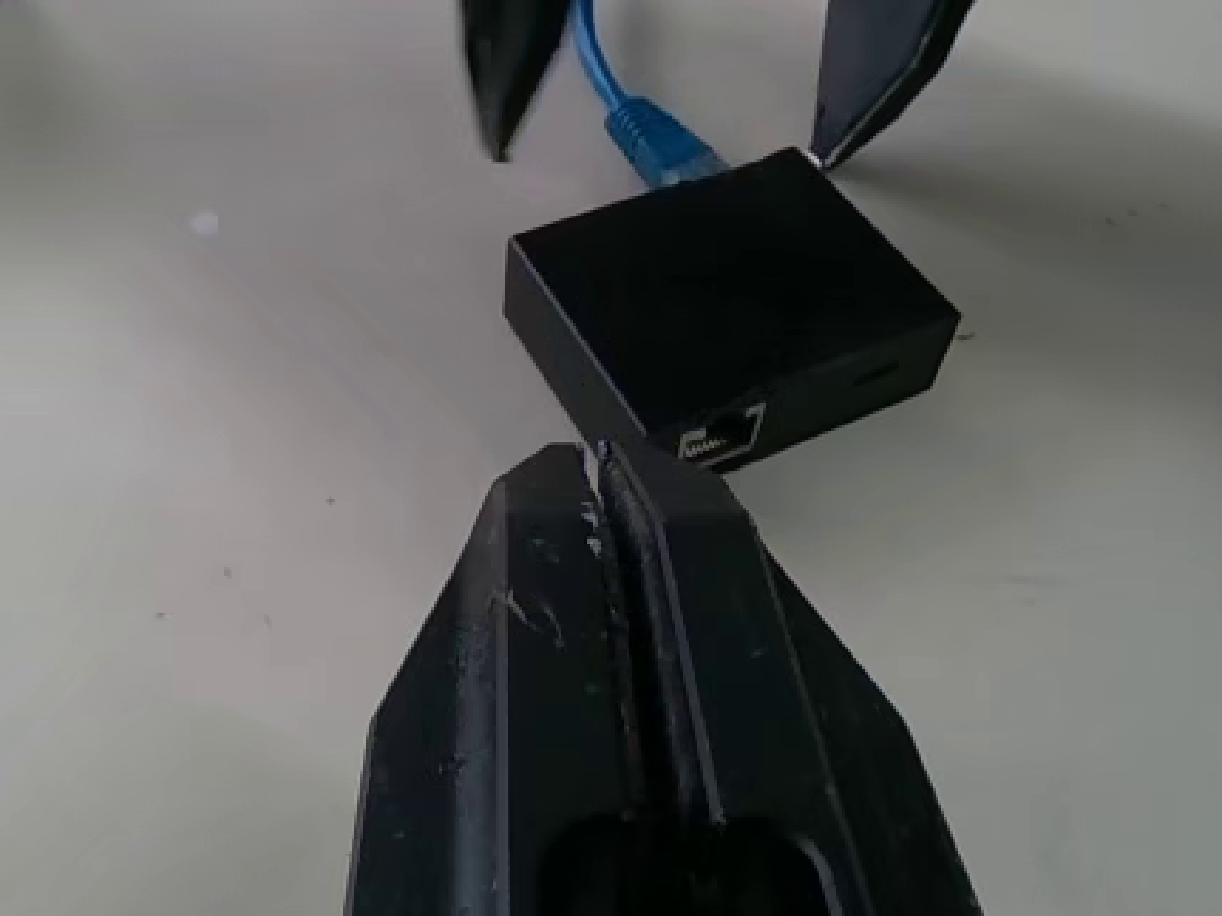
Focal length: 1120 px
**What distance separates the box located at (732, 307) from the camera? Tell me briefly.**
Roughly 16.5 cm from the viewpoint.

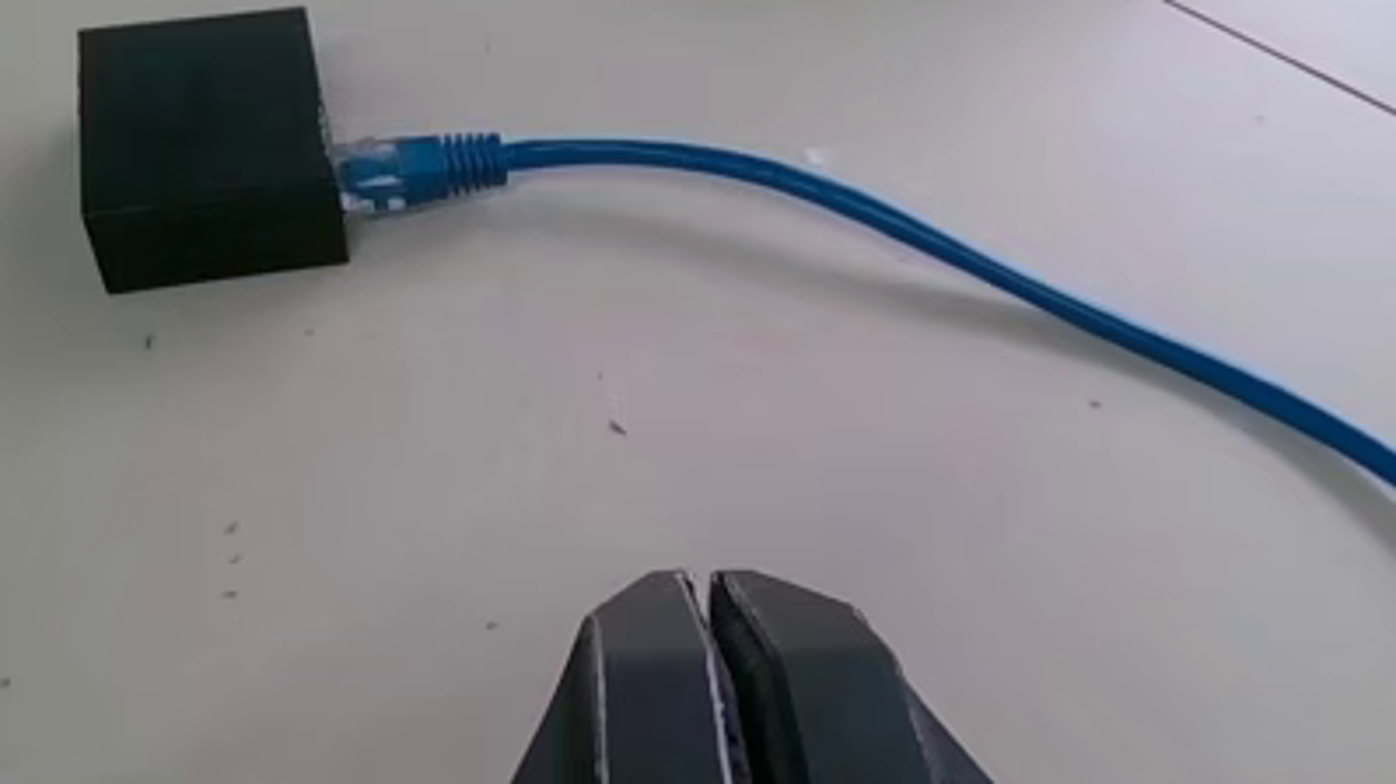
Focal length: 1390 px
**What distance separates the plug located at (407, 166) from the camera? Tell me briefly.**
Roughly 24.2 cm from the viewpoint.

